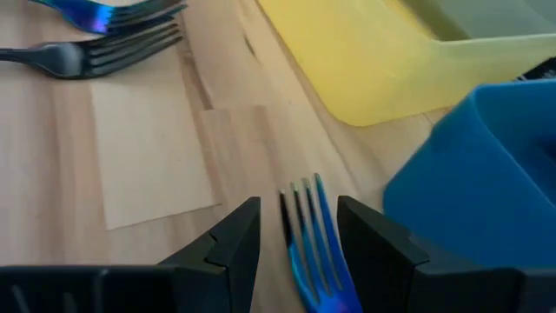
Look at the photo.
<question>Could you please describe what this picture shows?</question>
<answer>A black two-fingered gripper is positioned over a blue fork on a wooden surface, with more forks at the upper left and a yellow container and a blue container on the right.</answer>
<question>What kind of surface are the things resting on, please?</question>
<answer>They are on a light wooden surface.</answer>
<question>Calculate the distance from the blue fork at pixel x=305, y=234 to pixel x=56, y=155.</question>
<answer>10.6 centimetres</answer>
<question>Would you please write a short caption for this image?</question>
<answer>A gripper reaches for a fork beside colorful containers.</answer>
